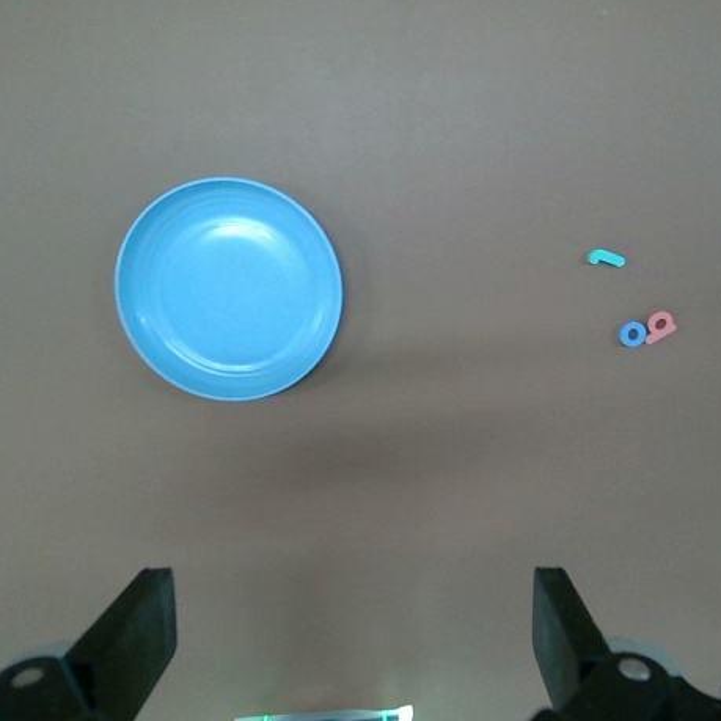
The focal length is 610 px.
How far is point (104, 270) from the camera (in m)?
0.55
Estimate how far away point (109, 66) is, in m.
0.52
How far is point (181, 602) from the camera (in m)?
0.62
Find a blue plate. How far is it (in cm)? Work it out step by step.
Pixel: (226, 281)
Endpoints: (117, 289), (341, 289)
Size in the image = 341 - 117 = 224 px
Physical size ~ 19.6 cm
Depth = focal length * physical size / size in the image = 610 * 19.6 / 224 = 53.4 cm
